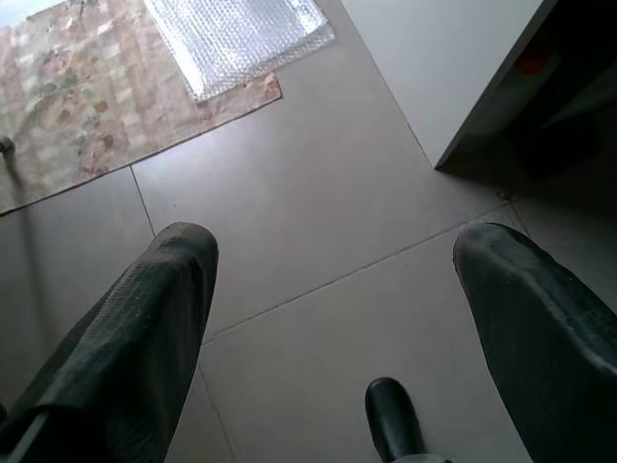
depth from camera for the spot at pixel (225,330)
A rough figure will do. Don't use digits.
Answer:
Sixty-eight centimetres.
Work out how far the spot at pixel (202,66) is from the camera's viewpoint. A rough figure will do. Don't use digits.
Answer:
Seventy-six centimetres.
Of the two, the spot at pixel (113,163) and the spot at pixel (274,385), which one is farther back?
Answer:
The spot at pixel (113,163).
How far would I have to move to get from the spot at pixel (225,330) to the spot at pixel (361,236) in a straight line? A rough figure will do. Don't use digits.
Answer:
Twenty-eight centimetres.
